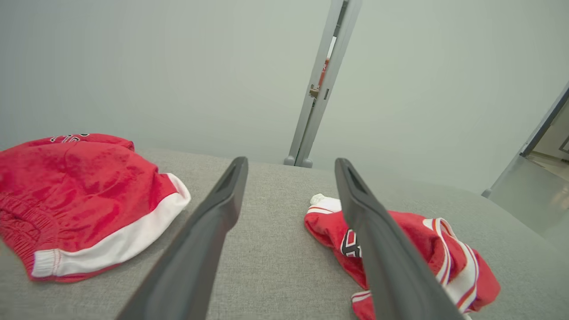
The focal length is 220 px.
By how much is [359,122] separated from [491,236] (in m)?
0.463

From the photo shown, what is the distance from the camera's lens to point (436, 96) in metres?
0.746

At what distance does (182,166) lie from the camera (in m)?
0.375

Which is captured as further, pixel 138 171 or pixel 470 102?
pixel 470 102

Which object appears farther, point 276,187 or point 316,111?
point 316,111

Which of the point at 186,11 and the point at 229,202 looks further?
the point at 186,11

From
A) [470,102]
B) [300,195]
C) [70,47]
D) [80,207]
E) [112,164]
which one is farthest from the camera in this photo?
[470,102]

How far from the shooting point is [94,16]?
1.671ft

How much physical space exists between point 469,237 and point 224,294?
0.449m

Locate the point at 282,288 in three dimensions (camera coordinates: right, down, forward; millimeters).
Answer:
(-1, 141, 227)

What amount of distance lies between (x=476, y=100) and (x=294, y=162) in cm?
70.7

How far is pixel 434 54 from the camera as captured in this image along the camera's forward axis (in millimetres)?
675

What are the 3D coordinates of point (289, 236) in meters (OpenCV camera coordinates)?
(0.007, 0.108, 0.288)

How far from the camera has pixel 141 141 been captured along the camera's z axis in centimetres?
67.7

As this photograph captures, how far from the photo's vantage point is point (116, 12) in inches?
20.16

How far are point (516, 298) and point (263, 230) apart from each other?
1.249 ft

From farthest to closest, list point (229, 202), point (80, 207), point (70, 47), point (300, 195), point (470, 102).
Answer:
point (470, 102) > point (70, 47) > point (300, 195) > point (80, 207) > point (229, 202)

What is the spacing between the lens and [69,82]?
57.0 cm

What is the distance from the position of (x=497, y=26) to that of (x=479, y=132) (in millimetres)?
390

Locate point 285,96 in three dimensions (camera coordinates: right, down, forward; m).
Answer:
(0.005, -0.181, 0.678)

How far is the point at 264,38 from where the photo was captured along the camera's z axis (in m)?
0.590

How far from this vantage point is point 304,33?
59.9 centimetres

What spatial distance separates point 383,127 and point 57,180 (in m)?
0.836
